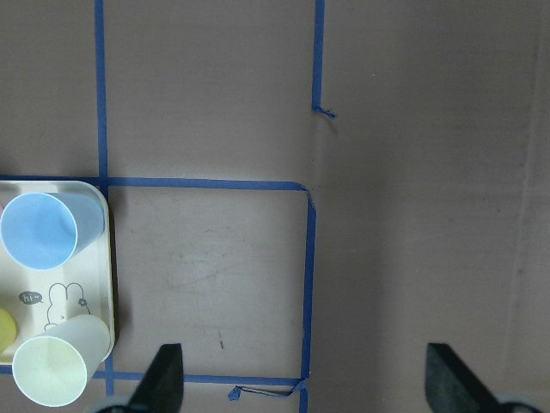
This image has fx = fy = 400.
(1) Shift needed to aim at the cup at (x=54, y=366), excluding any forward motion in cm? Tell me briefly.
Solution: Move the gripper 26.9cm to the left and 15.6cm down.
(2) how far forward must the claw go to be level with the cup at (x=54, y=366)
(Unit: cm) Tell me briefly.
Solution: Approx. 27.6cm.
